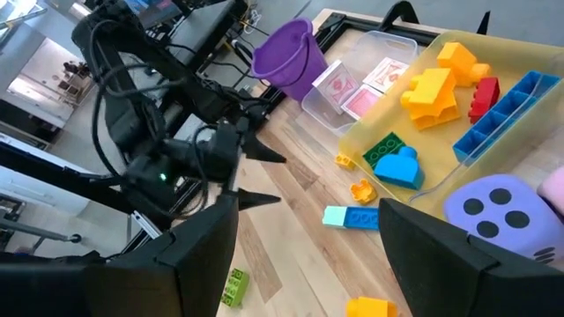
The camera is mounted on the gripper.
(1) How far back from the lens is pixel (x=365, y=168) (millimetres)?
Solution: 490 mm
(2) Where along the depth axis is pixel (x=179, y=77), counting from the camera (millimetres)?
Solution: 618 mm
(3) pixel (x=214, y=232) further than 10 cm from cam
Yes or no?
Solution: no
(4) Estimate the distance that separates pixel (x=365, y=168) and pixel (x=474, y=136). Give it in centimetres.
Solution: 17.6 cm
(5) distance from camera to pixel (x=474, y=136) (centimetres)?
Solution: 34.7 cm
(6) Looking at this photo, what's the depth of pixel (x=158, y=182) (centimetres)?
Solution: 37.0 cm
